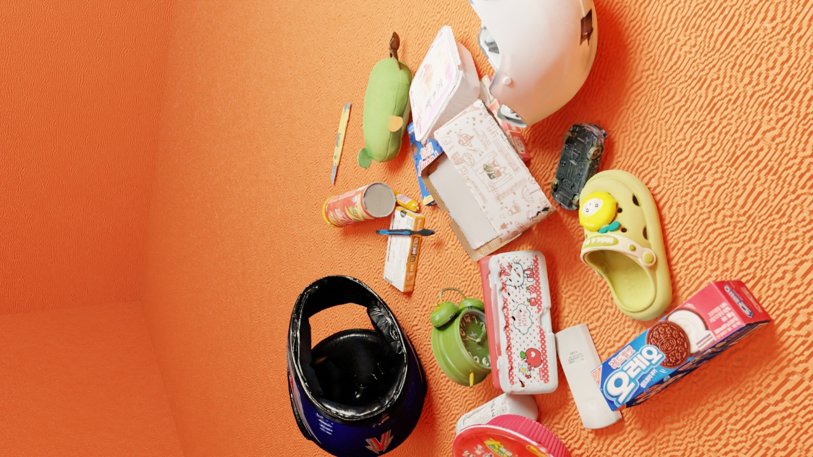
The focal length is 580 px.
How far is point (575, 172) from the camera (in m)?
0.76
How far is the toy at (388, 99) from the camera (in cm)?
107.9
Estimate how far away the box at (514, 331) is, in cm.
84.6
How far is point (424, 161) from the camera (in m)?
1.02
